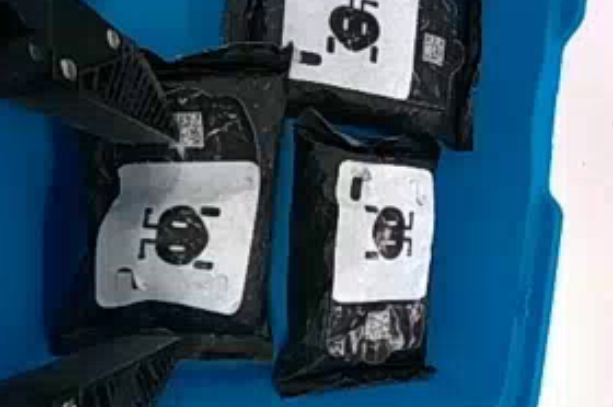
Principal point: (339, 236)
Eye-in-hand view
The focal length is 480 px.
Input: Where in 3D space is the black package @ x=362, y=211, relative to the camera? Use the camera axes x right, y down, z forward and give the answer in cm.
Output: (1.0, -1.1, 21.2)
